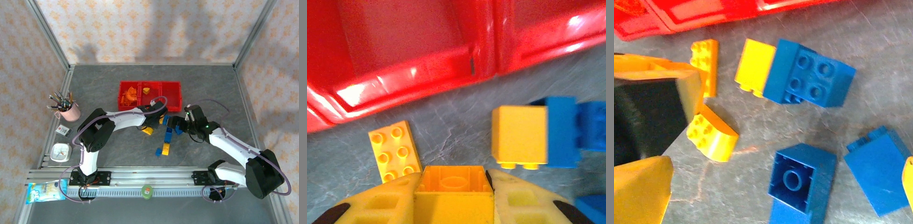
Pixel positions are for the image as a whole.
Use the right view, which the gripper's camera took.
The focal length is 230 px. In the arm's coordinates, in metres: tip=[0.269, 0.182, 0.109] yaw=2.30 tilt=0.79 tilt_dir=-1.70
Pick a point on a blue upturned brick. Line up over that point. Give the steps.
Blue upturned brick: pixel (800, 180)
Spot straight below the gripper: (845, 145)
Gap right in the picture ≈ -0.026 m
Gap up in the picture ≈ -0.023 m
Picture right, in the arm's axes = (cos(yaw), sin(yaw)) = (cos(2.30), sin(2.30)) = (-0.666, 0.746)
Picture up, in the arm's axes = (-sin(yaw), cos(yaw)) = (-0.746, -0.666)
Move = gap right × picture right + gap up × picture up = -0.026 × (-0.666, 0.746) + (-0.023) × (-0.746, -0.666) = (0.034, -0.004) m
New position = tip + move = (0.269, 0.182) + (0.034, -0.004) = (0.303, 0.178) m
Distance to move = √(0.034² + (-0.004)²) = 0.034 m
Lined up before moving (within 0.02 m)? 0.034 ≥ 0.02, so no
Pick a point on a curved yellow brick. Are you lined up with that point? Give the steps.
Curved yellow brick: pixel (712, 133)
Spot straight below the gripper: (845, 145)
Gap right in the picture ≈ -0.135 m
Gap up in the picture ≈ 0.000 m
Picture right, in the arm's axes = (cos(yaw), sin(yaw)) = (cos(2.30), sin(2.30)) = (-0.666, 0.746)
Picture up, in the arm's axes = (-sin(yaw), cos(yaw)) = (-0.746, -0.666)
Move = gap right × picture right + gap up × picture up = -0.135 × (-0.666, 0.746) + 0.000 × (-0.746, -0.666) = (0.090, -0.101) m
New position = tip + move = (0.269, 0.182) + (0.090, -0.101) = (0.359, 0.081) m
Distance to move = √(0.090² + (-0.101)²) = 0.135 m
Lined up (within 0.02 m)? 0.135 ≥ 0.02, so no
